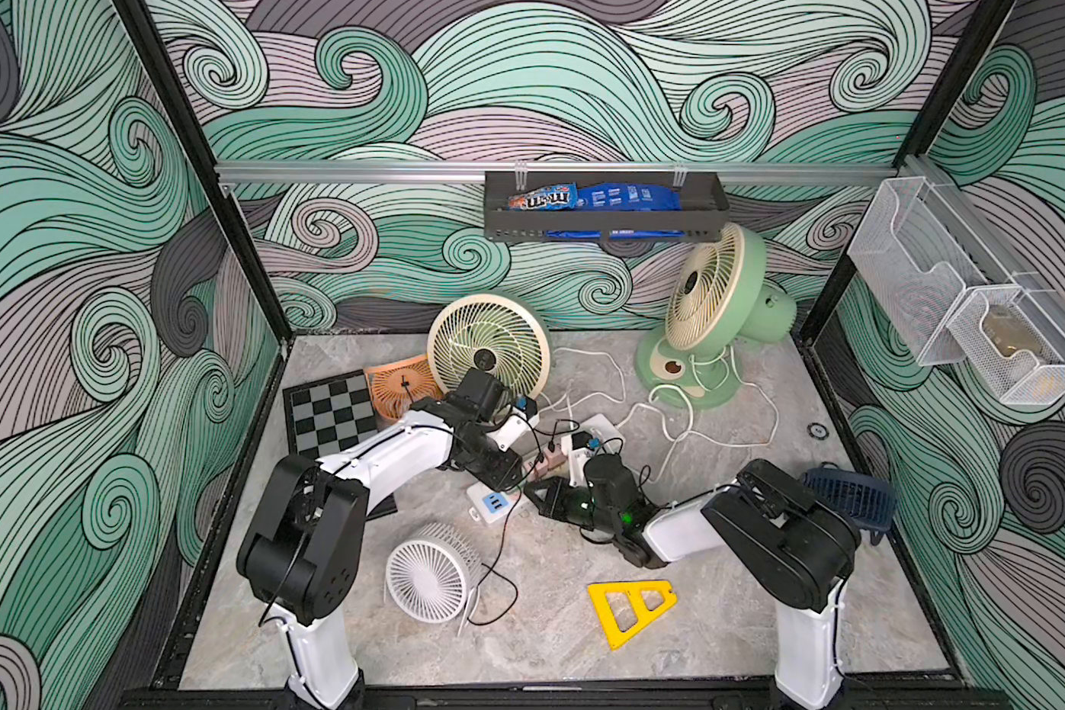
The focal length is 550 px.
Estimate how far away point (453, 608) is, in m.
0.783
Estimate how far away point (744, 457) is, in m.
1.032
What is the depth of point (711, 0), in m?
0.792
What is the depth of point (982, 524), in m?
0.819
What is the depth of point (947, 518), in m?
0.883
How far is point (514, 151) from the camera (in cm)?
98.1
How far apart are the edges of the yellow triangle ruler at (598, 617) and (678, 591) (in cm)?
13.2
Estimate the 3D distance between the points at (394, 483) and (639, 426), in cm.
60.7
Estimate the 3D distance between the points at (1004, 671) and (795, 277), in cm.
74.3
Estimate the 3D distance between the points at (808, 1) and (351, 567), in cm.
95.1
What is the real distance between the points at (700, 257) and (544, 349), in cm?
32.1
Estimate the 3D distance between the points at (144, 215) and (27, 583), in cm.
51.8
